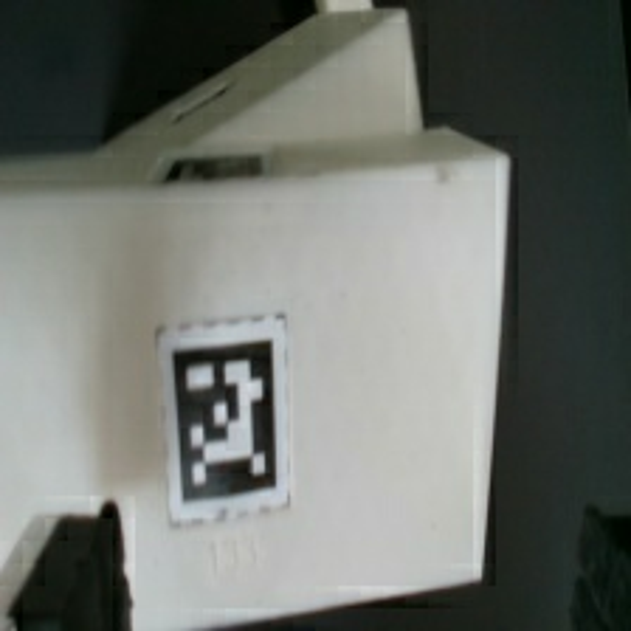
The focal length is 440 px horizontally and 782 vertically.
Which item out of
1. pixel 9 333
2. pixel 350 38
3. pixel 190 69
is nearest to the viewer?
pixel 9 333

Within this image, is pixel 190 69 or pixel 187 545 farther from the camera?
pixel 190 69

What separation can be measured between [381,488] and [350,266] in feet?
0.10

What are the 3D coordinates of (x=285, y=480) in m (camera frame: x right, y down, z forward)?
(-0.007, 0.021, 0.097)

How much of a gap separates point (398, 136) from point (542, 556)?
0.30 metres

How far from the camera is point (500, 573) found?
0.34 m

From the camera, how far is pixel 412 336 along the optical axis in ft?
0.31

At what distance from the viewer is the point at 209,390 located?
9.1 centimetres

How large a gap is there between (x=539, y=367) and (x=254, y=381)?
0.888ft

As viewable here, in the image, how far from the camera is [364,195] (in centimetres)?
8.8

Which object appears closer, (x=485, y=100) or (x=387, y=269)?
(x=387, y=269)

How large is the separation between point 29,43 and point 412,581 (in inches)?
8.94

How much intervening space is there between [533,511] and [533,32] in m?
0.19

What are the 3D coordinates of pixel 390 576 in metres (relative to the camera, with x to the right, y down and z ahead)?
(0.016, 0.035, 0.103)

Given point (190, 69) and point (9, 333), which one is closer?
point (9, 333)

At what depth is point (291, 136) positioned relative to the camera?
0.11 meters

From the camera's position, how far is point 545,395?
31.2 cm

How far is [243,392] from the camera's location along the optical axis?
3.61 inches

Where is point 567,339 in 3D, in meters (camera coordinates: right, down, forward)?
(0.170, 0.011, 0.306)

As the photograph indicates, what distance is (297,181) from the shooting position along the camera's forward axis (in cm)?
8.6

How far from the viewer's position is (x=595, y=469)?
0.33 meters

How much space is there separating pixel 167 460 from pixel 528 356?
273mm

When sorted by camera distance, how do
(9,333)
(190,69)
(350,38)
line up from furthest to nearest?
1. (190,69)
2. (350,38)
3. (9,333)
